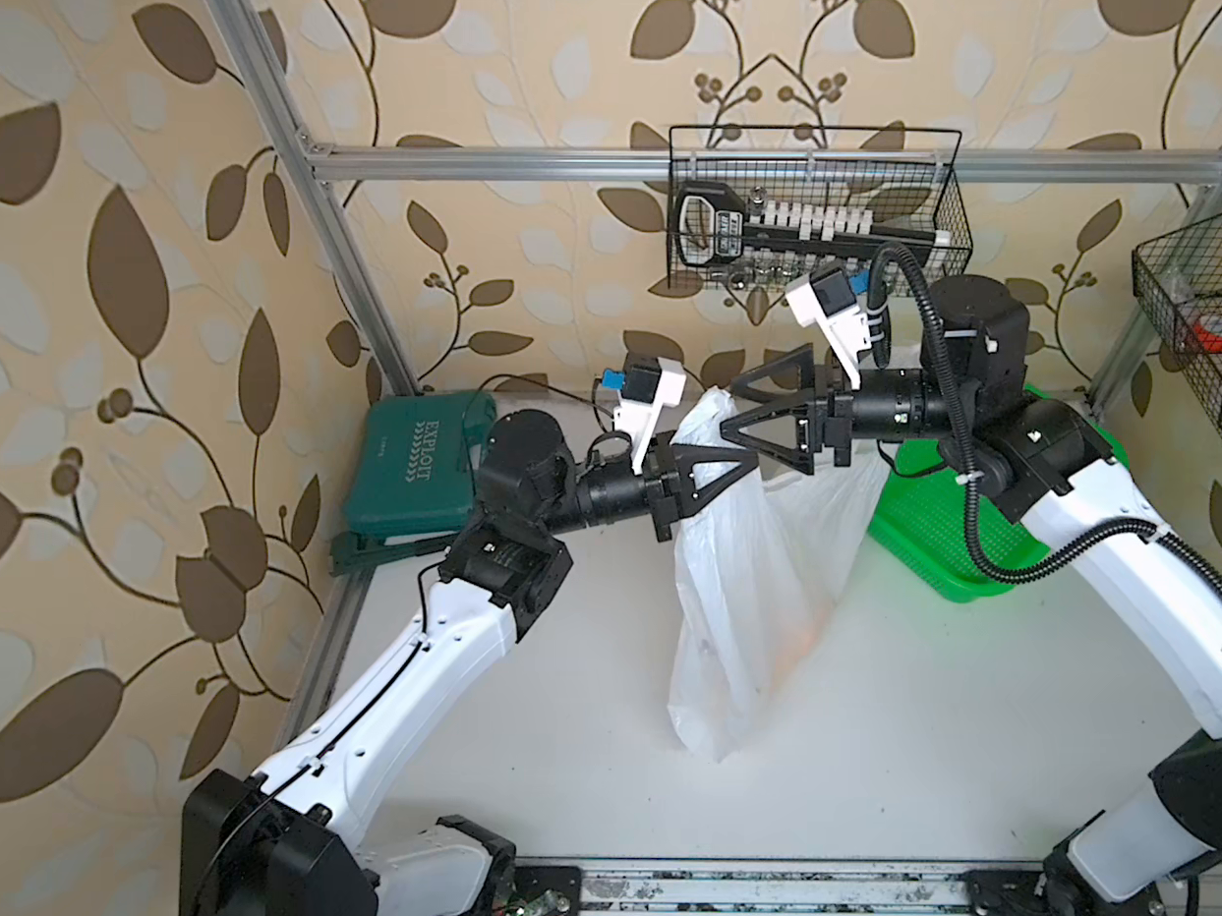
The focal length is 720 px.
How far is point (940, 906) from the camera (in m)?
0.765
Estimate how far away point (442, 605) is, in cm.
52.3
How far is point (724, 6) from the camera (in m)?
0.818
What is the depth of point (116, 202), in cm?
67.2
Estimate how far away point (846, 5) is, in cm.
81.6
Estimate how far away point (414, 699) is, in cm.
46.9
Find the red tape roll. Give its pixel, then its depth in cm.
(1219, 333), 82.8 cm
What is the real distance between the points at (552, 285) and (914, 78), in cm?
57.1
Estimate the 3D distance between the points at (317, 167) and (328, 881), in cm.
87.9
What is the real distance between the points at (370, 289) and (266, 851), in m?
0.863
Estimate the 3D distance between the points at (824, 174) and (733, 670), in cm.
63.5
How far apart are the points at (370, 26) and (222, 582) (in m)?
0.662
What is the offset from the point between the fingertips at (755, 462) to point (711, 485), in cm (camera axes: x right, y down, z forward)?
-3.9, 2.0, 0.2
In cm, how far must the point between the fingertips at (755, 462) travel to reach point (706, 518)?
6.7
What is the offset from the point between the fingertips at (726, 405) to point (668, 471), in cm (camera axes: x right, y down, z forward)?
-4.7, 5.5, -2.8
